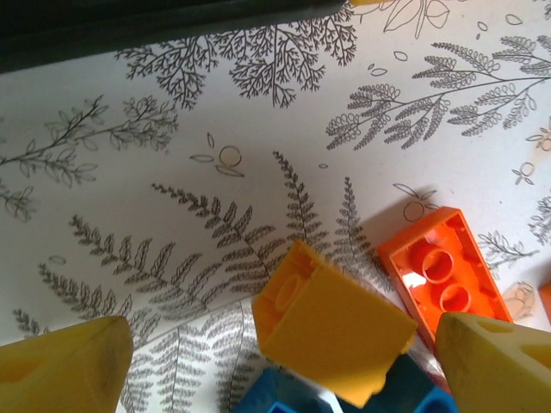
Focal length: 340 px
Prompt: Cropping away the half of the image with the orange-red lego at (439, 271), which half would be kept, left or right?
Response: Left.

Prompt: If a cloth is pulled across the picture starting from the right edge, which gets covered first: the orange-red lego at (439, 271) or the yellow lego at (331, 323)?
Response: The orange-red lego.

